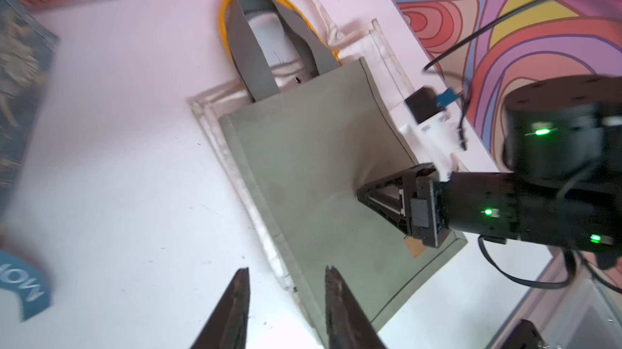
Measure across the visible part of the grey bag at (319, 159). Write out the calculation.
Physical span ≈ 46.9 cm
Opposite edges: (231, 3), (401, 304)
Apparent span = √((401 - 231)² + (304 - 3)²) = 346 px
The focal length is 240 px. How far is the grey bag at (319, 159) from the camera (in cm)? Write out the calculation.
Depth = focal length · physical span / apparent span = 240 · 46.9 / 346 = 32.5 cm
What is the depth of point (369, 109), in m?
0.376
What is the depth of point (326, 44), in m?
0.440
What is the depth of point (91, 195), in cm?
29.0
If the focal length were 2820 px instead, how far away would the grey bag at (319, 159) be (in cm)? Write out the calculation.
Depth = focal length · physical span / apparent span = 2820 · 46.9 / 346 = 382.2 cm
